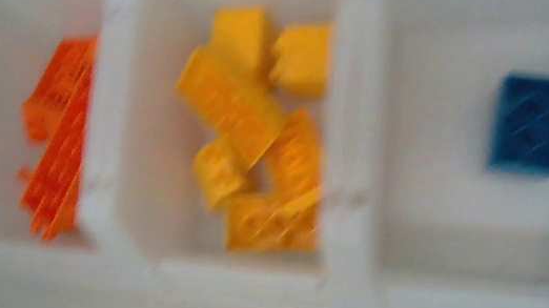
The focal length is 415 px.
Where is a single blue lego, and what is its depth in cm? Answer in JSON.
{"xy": [528, 125], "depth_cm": 20.2}
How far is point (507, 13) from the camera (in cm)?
22.4
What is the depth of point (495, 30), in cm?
23.3
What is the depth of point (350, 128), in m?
0.17
